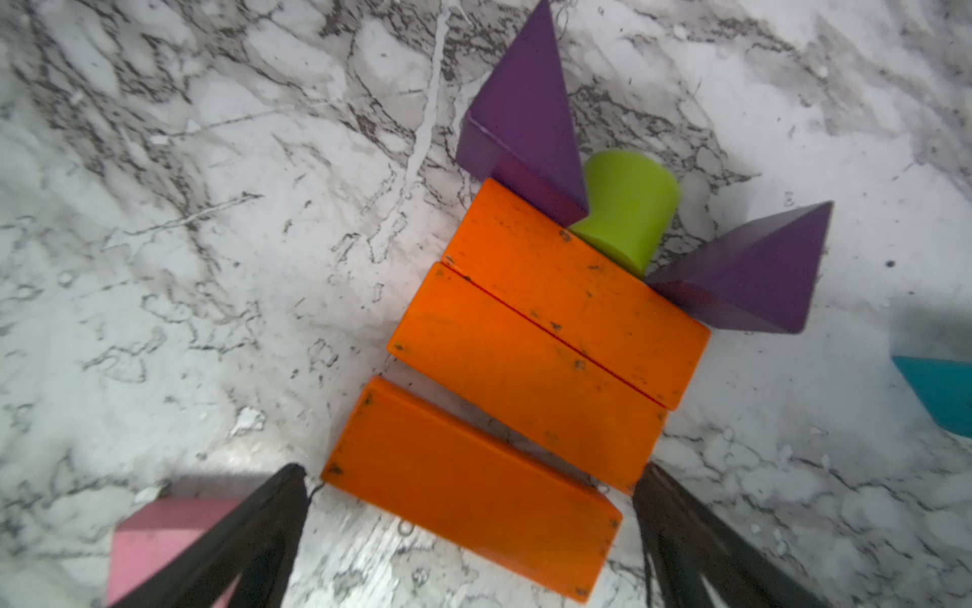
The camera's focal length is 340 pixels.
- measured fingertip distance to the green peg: 0.091 m
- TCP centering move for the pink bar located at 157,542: 0.084 m to the left / 0.005 m down
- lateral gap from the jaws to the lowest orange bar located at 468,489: 0.003 m to the left
